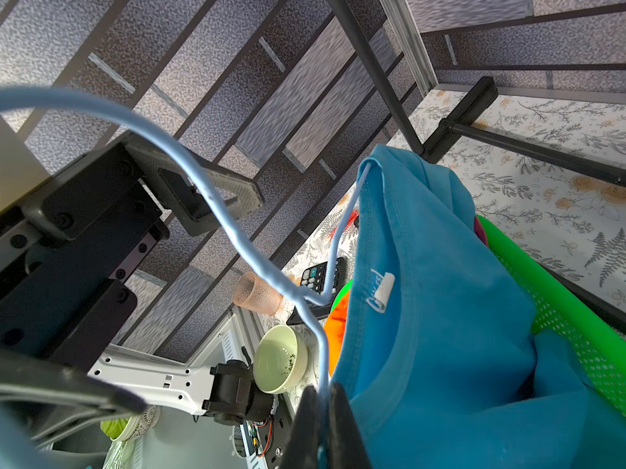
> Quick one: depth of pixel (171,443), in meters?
0.679
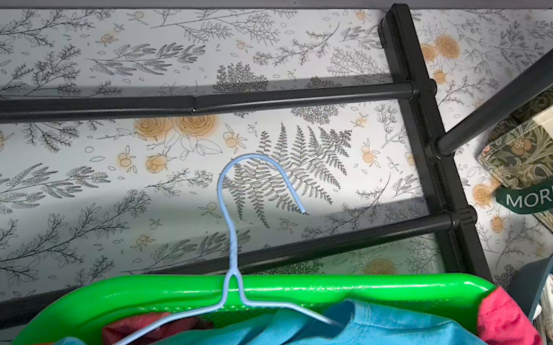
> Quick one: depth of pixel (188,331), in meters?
0.265
